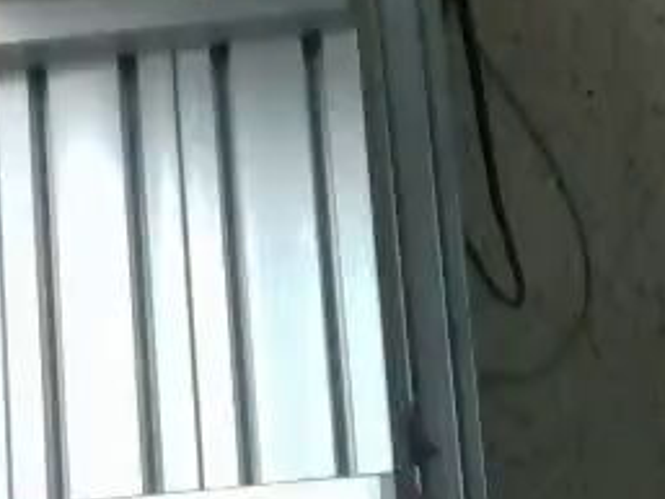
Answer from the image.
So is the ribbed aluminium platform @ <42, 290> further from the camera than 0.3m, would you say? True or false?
true
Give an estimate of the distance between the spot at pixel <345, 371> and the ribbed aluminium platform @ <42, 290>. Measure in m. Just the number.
0.098
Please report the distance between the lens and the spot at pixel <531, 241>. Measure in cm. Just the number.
121.3
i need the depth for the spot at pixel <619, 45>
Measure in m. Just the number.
1.236
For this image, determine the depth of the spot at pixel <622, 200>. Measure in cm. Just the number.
120.9
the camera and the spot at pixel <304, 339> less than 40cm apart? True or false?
false
